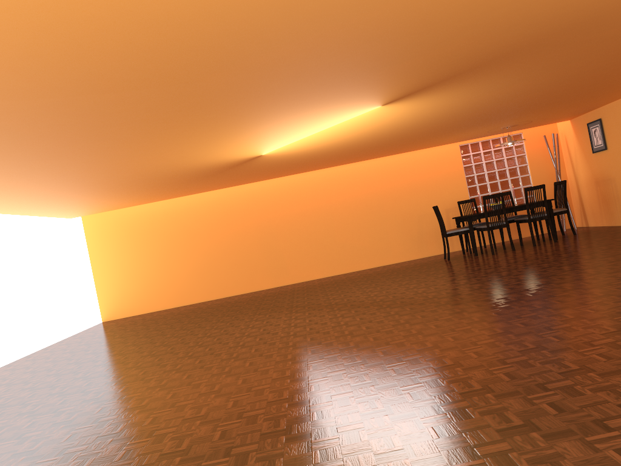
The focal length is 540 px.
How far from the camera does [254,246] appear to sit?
884 cm

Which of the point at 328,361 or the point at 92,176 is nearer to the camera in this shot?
the point at 328,361

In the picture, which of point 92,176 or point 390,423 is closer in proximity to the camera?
point 390,423

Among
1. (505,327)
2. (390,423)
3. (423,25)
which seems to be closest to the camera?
(390,423)

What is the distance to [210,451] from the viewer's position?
7.04 ft

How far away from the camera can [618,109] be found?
7.25 m

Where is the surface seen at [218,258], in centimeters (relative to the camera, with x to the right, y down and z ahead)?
(-152, 42, 883)

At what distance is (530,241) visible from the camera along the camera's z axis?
8088 mm

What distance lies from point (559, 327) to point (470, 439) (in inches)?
56.9

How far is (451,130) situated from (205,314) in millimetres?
3974

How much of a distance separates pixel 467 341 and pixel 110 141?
9.27ft

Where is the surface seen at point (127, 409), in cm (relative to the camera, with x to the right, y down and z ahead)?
(-103, 99, 303)

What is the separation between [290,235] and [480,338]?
597 centimetres

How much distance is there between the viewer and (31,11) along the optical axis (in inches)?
73.2

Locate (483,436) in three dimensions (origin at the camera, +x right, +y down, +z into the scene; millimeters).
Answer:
(575, 676, 1787)

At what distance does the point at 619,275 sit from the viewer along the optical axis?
4089 millimetres

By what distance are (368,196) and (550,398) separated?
699cm

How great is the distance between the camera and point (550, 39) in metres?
3.55

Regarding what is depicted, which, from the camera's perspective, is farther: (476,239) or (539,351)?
(476,239)

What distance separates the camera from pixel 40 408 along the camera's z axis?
3.49 metres

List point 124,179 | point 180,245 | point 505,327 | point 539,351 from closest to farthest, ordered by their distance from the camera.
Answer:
point 539,351
point 505,327
point 124,179
point 180,245

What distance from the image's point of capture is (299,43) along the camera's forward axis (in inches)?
106

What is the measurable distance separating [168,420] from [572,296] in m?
2.73
